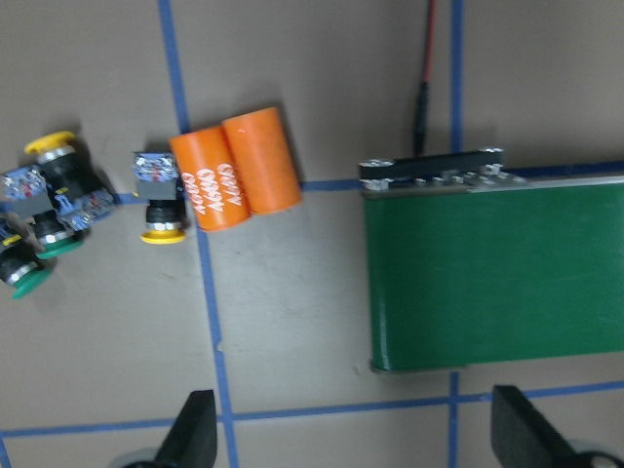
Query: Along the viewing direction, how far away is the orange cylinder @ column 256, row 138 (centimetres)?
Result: 35.9 cm
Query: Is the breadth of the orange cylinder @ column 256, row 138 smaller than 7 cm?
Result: yes
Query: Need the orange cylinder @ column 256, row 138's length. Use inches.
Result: 3.2 in
